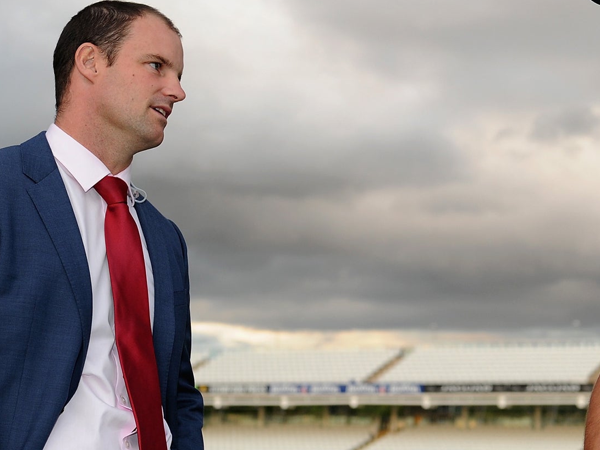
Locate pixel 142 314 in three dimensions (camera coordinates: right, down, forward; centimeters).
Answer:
(-42, 24, 288)

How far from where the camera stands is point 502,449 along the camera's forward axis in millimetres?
44157

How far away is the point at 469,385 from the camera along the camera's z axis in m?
47.0

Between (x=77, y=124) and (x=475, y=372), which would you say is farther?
(x=475, y=372)

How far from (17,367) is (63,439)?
21 centimetres

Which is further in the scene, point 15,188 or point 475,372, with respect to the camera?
point 475,372

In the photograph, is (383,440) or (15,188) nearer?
(15,188)

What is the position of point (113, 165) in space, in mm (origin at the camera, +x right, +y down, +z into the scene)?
(-520, -163, 3069)

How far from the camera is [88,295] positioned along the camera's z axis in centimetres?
276

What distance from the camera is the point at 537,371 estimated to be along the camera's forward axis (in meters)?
47.1

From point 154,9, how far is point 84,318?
91 centimetres

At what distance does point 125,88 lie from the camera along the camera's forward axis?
2954 millimetres

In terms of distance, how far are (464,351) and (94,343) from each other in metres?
49.6

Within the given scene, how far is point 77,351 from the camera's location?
269 centimetres

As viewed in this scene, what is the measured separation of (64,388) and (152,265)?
556 mm

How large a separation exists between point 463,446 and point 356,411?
276 inches

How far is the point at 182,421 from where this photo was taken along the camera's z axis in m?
3.27

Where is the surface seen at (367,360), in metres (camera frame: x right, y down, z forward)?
(3.37, 6.83, 53.90)

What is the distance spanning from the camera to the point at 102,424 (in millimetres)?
2711

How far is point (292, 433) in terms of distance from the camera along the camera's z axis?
2022 inches

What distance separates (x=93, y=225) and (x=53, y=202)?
147 mm
